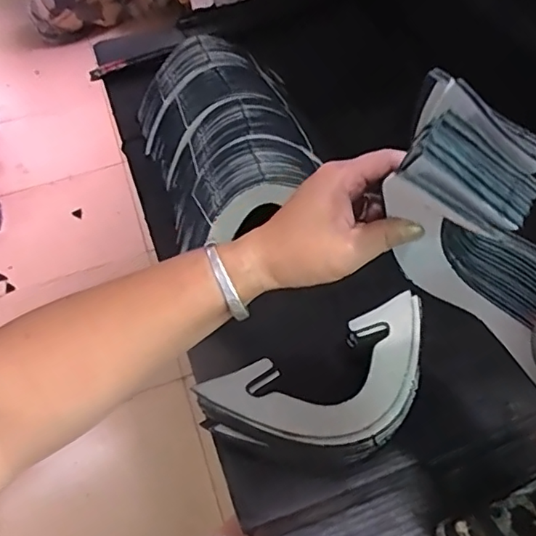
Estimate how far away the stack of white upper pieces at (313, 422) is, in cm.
59.0
